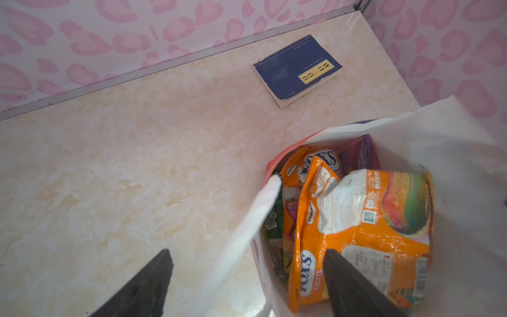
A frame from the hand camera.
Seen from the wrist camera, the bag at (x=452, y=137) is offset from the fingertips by 18.2cm right.
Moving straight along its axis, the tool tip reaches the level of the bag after 8.3cm.
